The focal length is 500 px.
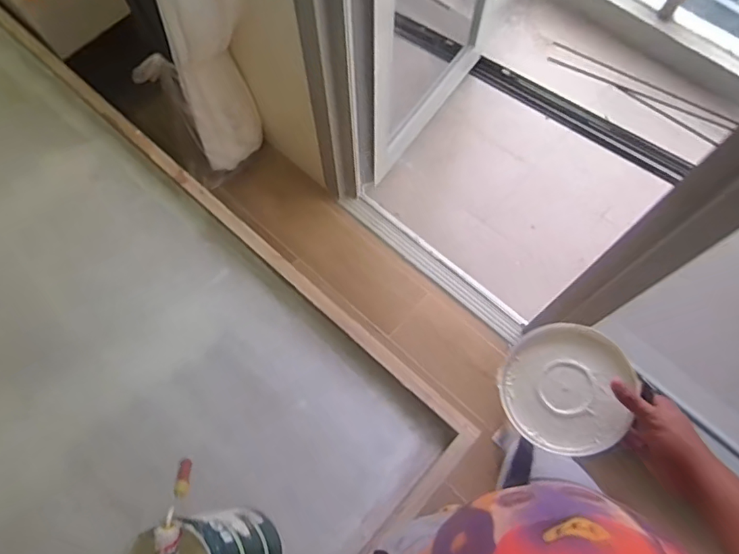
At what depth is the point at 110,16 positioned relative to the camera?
1.50m

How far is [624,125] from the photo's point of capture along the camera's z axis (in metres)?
2.12

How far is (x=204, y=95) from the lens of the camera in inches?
60.83

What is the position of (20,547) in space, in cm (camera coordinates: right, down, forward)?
(-79.1, 61.4, 113.9)

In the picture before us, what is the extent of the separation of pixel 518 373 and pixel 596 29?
2.07 meters

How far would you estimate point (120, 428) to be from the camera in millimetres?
1185

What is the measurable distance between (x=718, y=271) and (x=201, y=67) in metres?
1.92

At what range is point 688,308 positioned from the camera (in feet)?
6.47

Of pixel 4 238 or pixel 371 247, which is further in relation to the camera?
pixel 371 247

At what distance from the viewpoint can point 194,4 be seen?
1106mm

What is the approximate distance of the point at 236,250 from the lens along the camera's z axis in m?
1.29

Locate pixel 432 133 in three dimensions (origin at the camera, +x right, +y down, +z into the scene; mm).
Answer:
(247, -563, 1965)

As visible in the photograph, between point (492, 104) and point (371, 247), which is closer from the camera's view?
point (371, 247)

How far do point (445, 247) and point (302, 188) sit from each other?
566 mm

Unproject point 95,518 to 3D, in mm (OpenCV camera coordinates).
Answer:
(-623, 548, 1139)

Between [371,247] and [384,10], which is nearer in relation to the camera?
[384,10]

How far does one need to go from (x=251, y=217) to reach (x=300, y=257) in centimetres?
22.2

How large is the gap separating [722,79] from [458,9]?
1.08 m

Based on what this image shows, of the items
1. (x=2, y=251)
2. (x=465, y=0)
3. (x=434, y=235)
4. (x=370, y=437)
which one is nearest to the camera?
(x=370, y=437)

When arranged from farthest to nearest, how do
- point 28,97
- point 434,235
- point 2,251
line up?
point 434,235 > point 28,97 > point 2,251

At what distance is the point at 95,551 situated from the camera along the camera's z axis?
1116 millimetres

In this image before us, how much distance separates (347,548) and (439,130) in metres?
1.51

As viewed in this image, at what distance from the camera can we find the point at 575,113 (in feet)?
6.74
